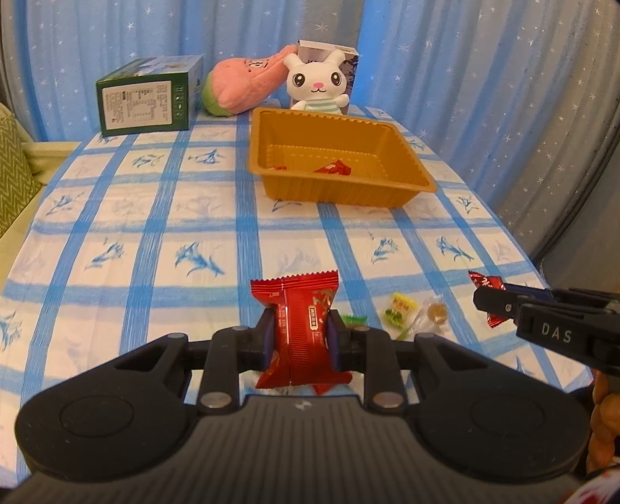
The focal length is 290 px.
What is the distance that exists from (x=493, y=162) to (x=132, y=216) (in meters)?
1.158

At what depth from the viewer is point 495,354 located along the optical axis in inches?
11.25

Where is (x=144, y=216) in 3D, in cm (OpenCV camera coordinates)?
(-22.1, -4.6, 34.7)

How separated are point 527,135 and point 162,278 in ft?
4.012

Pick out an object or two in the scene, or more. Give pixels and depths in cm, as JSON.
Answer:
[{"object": "white plush rabbit", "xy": [318, 83], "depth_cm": 51.0}, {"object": "small yellow-and-green wrapped sweet", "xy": [399, 310], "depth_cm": 30.1}, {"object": "green cardboard box", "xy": [149, 97], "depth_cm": 45.4}, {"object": "pink plush toy", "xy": [243, 83], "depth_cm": 53.5}]

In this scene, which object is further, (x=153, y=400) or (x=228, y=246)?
(x=228, y=246)

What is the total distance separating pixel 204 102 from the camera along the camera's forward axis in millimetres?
573

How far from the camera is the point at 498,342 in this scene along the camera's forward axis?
11.73 inches

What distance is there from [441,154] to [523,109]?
1.308 ft

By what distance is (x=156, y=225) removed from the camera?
340mm

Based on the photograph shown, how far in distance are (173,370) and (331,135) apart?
1.687ft

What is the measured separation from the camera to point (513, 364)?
27.7 cm

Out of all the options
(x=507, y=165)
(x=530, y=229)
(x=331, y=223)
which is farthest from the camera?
(x=530, y=229)

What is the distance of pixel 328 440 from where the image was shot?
0.049 m

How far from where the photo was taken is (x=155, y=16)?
1.870ft

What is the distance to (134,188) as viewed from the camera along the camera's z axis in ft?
1.246

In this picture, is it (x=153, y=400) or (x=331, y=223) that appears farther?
(x=331, y=223)

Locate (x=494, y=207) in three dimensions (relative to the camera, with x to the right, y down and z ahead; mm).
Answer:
(818, -192, 1105)
